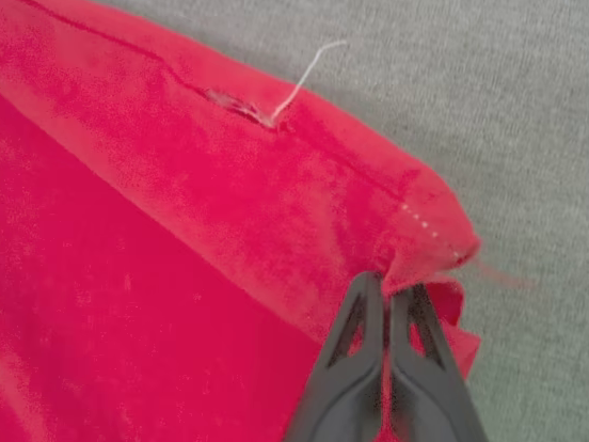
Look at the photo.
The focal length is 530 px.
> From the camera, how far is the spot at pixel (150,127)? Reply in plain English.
Measured from the camera, the spot at pixel (150,127) is 18.2 cm away.
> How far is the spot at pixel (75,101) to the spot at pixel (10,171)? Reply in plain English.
Measured point to point, the spot at pixel (75,101) and the spot at pixel (10,171) are 3.2 cm apart.
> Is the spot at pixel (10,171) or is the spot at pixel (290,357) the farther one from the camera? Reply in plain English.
Of the spot at pixel (10,171) and the spot at pixel (290,357), the one farther from the camera is the spot at pixel (10,171).
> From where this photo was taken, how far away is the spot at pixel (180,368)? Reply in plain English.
Seen from the camera, the spot at pixel (180,368) lies at a depth of 16.9 cm.
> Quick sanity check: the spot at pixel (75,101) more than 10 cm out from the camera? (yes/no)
Yes.
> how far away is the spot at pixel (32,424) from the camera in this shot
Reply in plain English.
The distance from the camera to the spot at pixel (32,424) is 17.0 cm.
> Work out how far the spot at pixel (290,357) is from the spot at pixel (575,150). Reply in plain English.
The actual distance between the spot at pixel (290,357) and the spot at pixel (575,150) is close to 12.0 cm.
